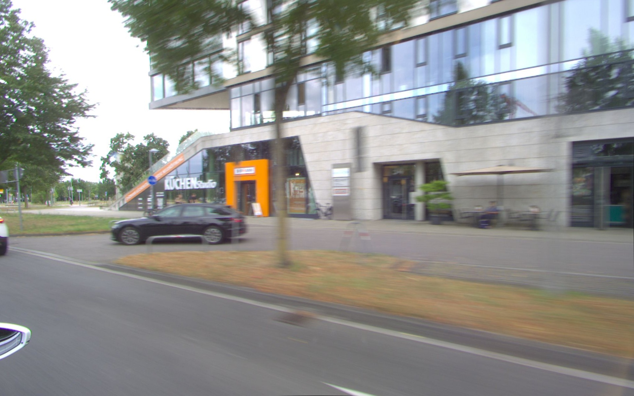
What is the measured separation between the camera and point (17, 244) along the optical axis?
11.7 metres

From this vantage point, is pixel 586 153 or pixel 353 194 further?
pixel 353 194

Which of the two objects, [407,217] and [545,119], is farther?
[407,217]

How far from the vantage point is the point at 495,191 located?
1611cm

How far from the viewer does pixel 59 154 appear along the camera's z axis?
18.2 m

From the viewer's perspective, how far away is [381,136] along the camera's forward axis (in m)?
19.2

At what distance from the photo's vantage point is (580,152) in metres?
14.5

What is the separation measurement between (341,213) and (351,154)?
3.62 metres

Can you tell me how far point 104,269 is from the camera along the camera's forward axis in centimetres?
739

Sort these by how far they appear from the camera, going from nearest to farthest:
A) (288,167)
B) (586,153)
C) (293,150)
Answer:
(288,167) < (586,153) < (293,150)

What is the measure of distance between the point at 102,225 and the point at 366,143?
17186 mm

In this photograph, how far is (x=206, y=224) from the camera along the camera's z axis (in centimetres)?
1168

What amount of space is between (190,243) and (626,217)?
19.4 meters

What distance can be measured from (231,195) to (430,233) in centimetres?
1640

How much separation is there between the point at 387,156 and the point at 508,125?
6.19 m

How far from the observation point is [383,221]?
19.2 m

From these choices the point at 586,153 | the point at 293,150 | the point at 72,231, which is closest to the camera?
the point at 586,153

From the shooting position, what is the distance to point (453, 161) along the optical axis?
56.1 ft

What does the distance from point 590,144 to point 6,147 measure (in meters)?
28.8

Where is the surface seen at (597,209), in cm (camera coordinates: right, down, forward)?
(1220, 22, 1413)

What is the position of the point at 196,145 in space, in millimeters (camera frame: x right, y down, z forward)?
(-10461, -4927, 28172)

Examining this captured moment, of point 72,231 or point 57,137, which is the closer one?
point 72,231

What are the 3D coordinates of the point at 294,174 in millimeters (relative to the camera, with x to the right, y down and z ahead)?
(-2702, -3329, 37321)
